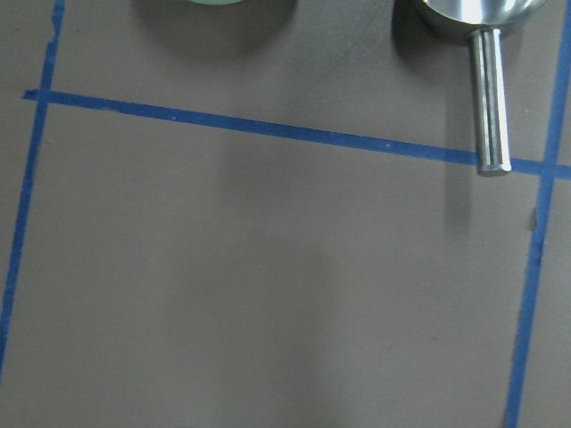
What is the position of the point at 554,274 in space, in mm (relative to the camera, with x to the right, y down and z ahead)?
(197, 45, 303)

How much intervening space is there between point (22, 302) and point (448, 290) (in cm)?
34.1

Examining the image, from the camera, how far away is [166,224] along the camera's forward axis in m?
0.33

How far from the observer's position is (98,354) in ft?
1.09

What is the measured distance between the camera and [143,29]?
1.101 ft

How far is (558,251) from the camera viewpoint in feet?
1.00

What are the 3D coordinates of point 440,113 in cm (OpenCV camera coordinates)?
(11.7, -7.5, 31.3)

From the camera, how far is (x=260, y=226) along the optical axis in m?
0.32

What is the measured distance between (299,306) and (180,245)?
105 mm

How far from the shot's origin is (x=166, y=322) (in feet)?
1.08

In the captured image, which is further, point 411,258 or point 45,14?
point 45,14

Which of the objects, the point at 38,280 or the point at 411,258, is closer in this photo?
the point at 411,258

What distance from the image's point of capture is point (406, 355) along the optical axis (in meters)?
0.31

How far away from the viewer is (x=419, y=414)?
30.9 centimetres

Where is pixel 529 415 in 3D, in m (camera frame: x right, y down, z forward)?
(0.179, 0.149, 0.302)

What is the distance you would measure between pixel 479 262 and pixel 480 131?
0.10m

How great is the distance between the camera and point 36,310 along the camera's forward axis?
339 mm

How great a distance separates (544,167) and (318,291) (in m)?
0.19

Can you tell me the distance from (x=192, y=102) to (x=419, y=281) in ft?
0.74

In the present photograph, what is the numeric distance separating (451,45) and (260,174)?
0.579 feet

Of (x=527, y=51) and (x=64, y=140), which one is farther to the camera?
(x=64, y=140)
